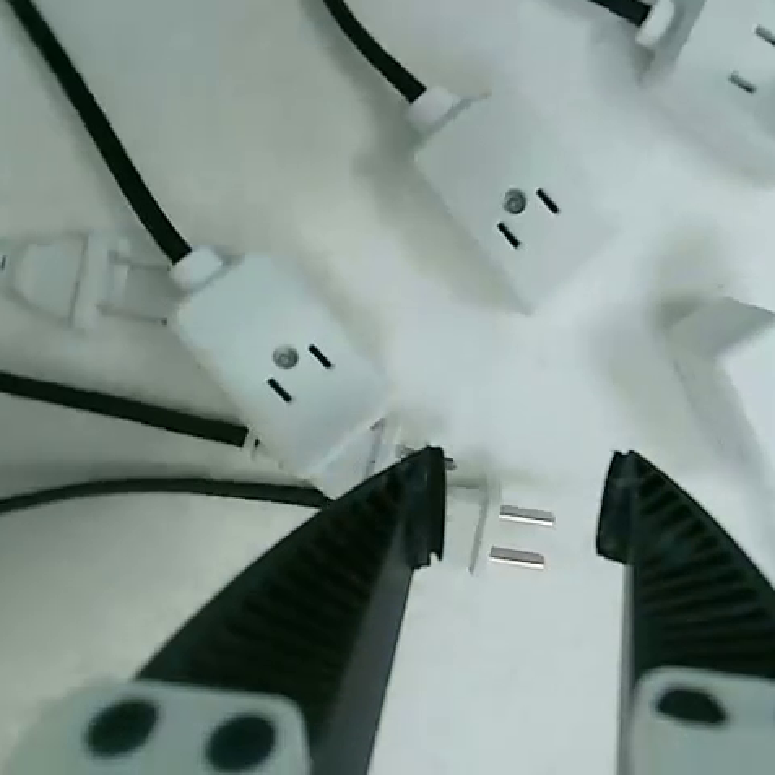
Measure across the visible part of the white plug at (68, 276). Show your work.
True size ≈ 2.1 cm
Endpoints: (66, 236), (71, 325)
Apparent size = √((71 - 66)² + (325 - 236)²) = 89 px
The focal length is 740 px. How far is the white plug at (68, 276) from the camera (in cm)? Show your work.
Depth = focal length · true size / apparent size = 740 · 2.1 / 89 = 17.5 cm
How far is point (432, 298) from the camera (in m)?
0.190
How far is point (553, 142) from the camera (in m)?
0.176
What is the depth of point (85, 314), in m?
0.177
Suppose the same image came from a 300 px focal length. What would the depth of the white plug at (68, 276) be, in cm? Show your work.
Depth = focal length · true size / apparent size = 300 · 2.1 / 89 = 7.1 cm
